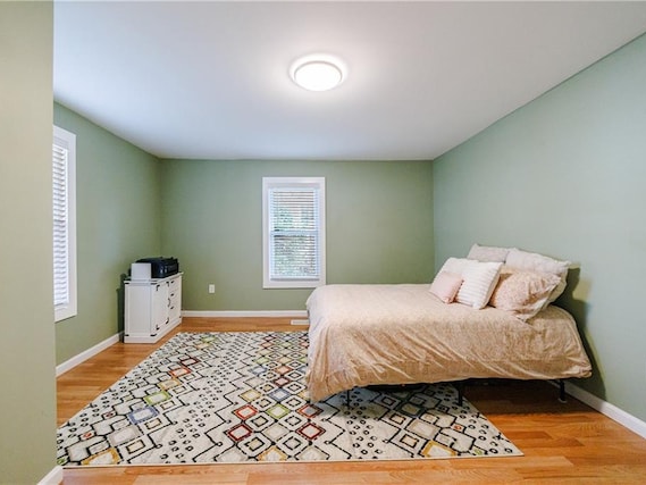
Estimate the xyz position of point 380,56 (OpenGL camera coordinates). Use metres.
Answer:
(0.37, 1.22, -1.92)

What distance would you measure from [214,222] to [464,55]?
12.0 feet

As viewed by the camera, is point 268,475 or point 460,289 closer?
point 268,475

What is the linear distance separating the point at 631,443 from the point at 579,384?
1.67 ft

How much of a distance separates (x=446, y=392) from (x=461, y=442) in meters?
0.59

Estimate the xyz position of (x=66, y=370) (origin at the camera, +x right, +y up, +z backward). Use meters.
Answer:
(-2.33, -1.16, -2.48)

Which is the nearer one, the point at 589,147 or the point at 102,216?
the point at 589,147

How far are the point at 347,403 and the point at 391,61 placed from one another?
2376 mm

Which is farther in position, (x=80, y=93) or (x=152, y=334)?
(x=152, y=334)

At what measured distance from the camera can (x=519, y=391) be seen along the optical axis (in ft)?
7.75

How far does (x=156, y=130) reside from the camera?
3.09 metres

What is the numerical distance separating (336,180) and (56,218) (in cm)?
337

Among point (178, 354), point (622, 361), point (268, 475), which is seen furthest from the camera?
point (178, 354)

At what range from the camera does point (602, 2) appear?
156 centimetres

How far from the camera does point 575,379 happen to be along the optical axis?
7.58ft

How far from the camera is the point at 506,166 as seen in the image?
2998 millimetres

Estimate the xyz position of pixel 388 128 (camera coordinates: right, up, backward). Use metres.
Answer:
(0.71, 1.25, -3.23)

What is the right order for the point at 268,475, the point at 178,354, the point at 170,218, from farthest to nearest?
1. the point at 170,218
2. the point at 178,354
3. the point at 268,475

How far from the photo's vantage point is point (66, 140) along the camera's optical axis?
2.51m

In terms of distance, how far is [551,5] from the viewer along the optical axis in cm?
155

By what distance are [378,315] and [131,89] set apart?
8.49 feet

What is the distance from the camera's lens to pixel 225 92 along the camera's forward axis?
230 cm

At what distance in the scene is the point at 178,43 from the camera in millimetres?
1709
